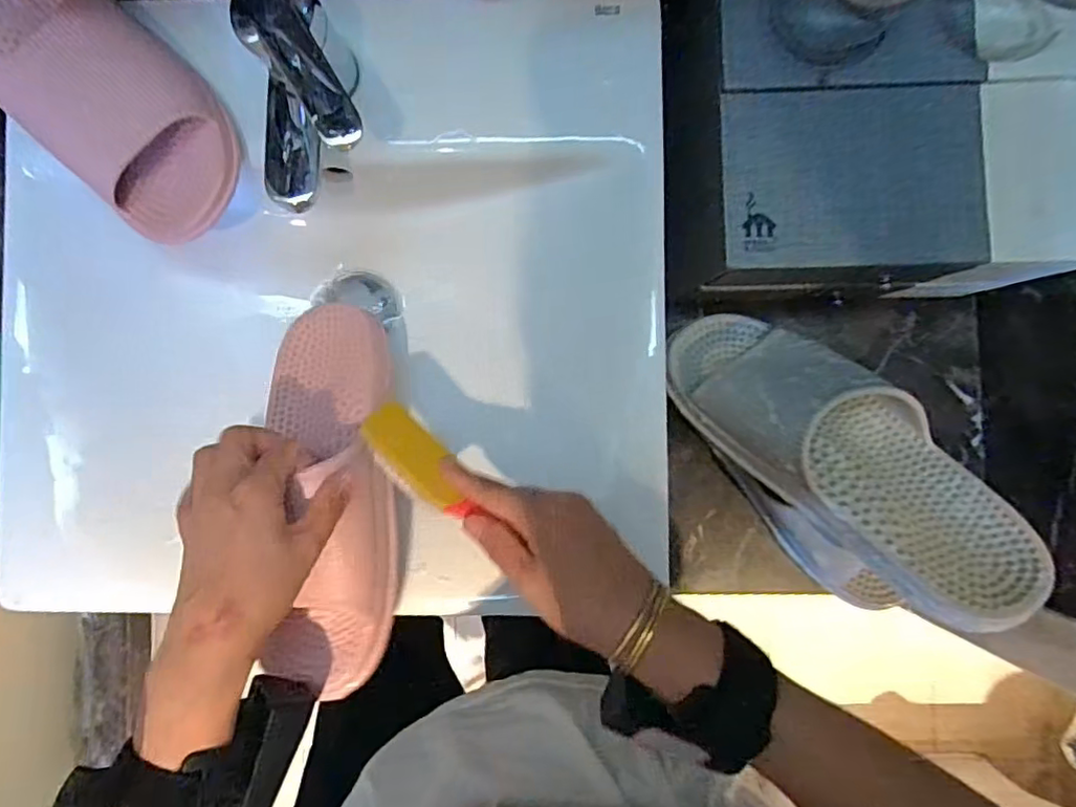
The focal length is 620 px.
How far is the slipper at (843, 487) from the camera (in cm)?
42.5
